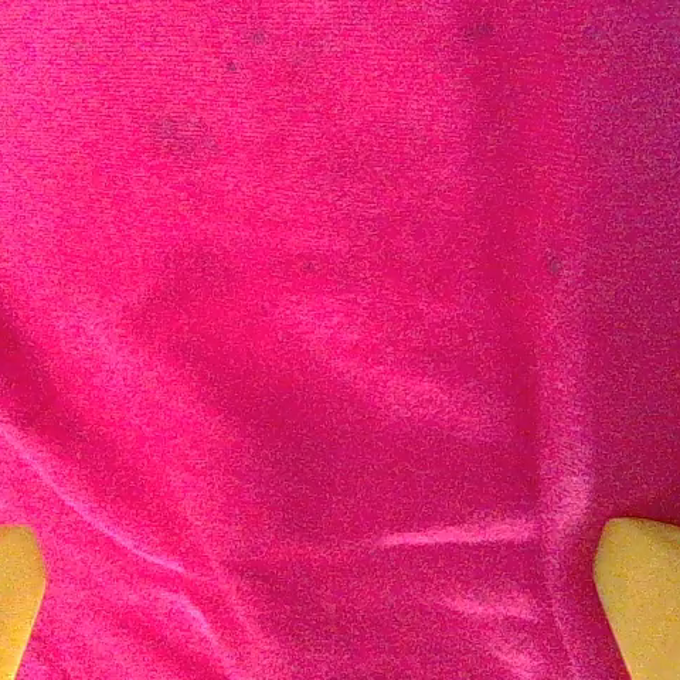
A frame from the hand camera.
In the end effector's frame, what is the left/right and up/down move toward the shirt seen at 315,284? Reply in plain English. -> Relative to where the gripper currently aims, the shirt seen at 315,284 lies 0mm left and 37mm up.
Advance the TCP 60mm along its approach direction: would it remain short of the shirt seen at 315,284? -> no
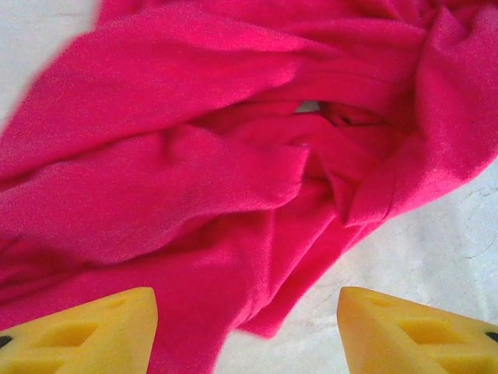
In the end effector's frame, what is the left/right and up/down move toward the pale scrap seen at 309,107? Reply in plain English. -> Relative to where the gripper currently aims, the pale scrap seen at 309,107 lies 46mm right and 28mm up.
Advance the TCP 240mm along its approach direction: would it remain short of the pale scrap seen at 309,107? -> no
